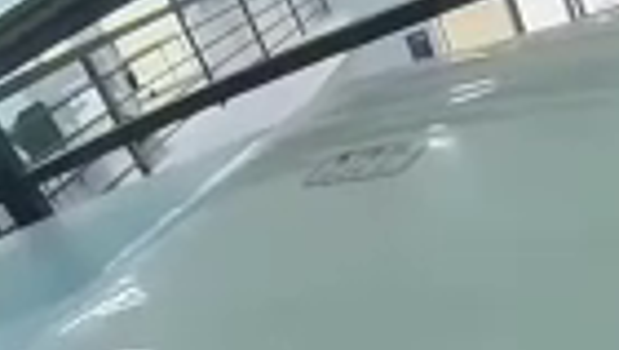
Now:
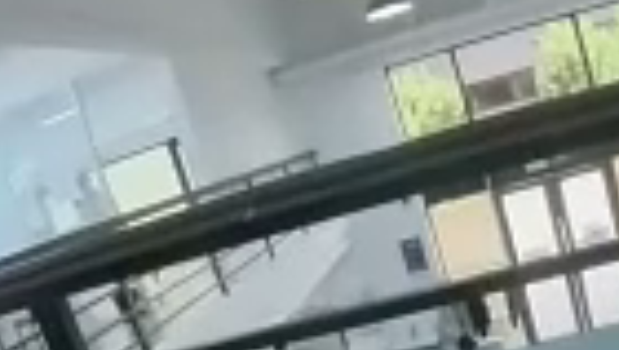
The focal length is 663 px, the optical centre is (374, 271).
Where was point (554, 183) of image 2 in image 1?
out of view
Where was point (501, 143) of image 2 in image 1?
out of view
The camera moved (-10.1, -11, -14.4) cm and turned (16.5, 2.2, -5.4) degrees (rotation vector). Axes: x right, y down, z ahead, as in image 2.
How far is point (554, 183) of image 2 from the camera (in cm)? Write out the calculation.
Match in image 1: out of view, so can't triangulate
Estimated depth ~ 817.1 cm
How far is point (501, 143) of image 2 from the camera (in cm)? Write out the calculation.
Match in image 1: out of view, so can't triangulate
Estimated depth ~ 93.1 cm
